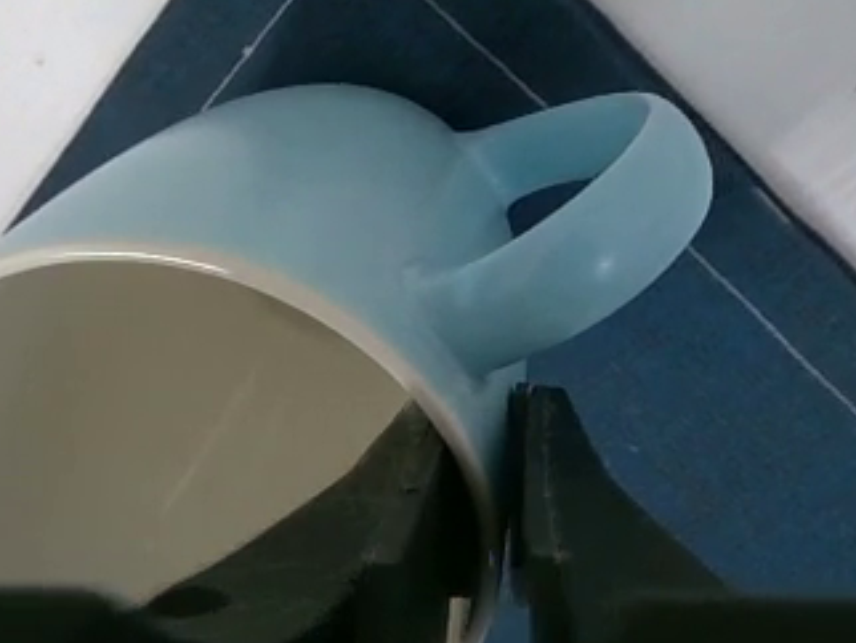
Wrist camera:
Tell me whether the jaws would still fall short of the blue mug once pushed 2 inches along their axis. No.
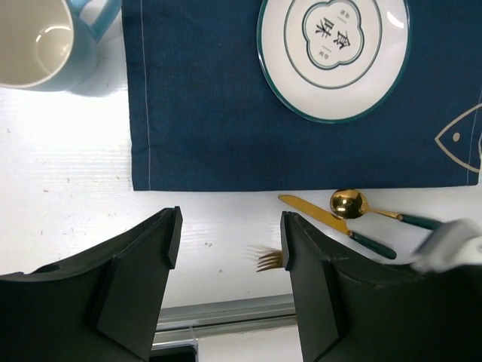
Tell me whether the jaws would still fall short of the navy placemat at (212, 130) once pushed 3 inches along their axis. Yes.
